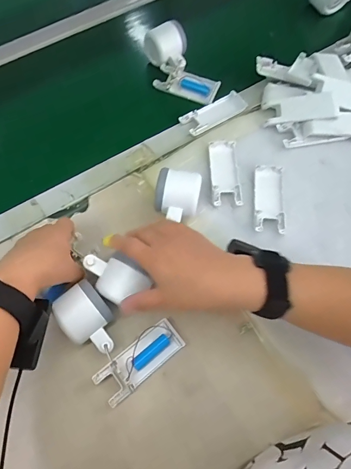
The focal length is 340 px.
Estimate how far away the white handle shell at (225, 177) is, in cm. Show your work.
Edges: (215, 141), (219, 205)
Actual span ≈ 9.0 cm
Apparent span = sqrt((219 - 215)^2 + (205 - 141)^2) = 64 px
Depth = focal length * actual span / apparent span = 340 * 9.0 / 64 = 47.8 cm
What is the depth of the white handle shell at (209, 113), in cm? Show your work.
Edges: (189, 132), (246, 102)
Actual span ≈ 10.3 cm
Apparent span = sqrt((246 - 189)^2 + (132 - 102)^2) = 64 px
Depth = focal length * actual span / apparent span = 340 * 10.3 / 64 = 54.7 cm
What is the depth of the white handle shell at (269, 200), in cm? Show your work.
Edges: (262, 165), (261, 230)
Actual span ≈ 9.0 cm
Apparent span = sqrt((262 - 261)^2 + (230 - 165)^2) = 65 px
Depth = focal length * actual span / apparent span = 340 * 9.0 / 65 = 47.1 cm
